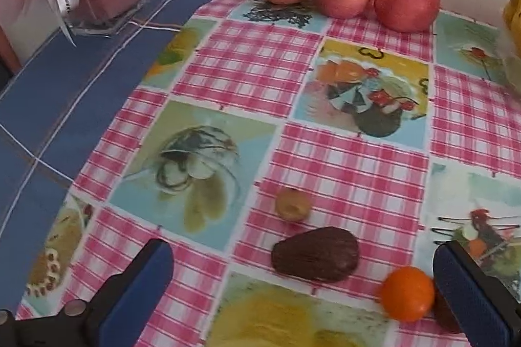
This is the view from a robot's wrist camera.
[request] Depth check: which is nearer the camera, the dark avocado or the checked fruit-print tablecloth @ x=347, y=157?
[reply] That would be the dark avocado.
[request] Measure the dark avocado for me, longest side. Give it in centimetres.
[reply] Probably 5.6 centimetres.
[request] How much is the distance from the checked fruit-print tablecloth to the dark avocado @ x=315, y=254? Give it in centimetres.
[reply] It's about 9.2 centimetres.
